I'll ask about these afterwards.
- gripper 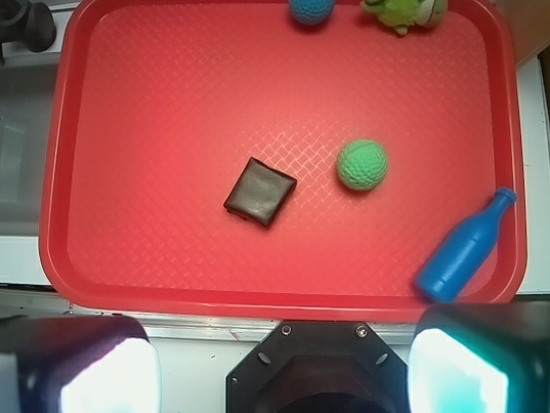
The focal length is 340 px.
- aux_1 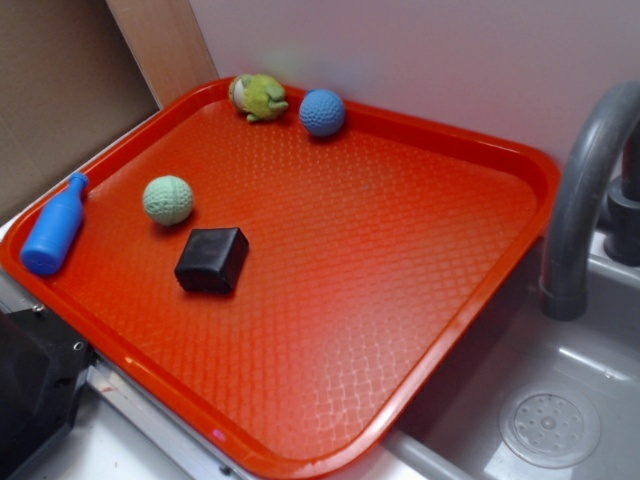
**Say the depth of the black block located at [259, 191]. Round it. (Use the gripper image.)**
28 centimeters.

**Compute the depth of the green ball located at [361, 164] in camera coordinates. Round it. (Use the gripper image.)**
27 centimeters.

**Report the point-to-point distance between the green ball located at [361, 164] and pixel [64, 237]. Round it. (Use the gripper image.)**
27 centimeters.

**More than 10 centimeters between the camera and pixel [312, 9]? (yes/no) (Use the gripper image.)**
Yes.

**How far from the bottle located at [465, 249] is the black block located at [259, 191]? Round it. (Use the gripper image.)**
17 centimeters.

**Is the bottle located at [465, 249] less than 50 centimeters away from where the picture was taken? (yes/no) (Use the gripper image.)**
Yes.

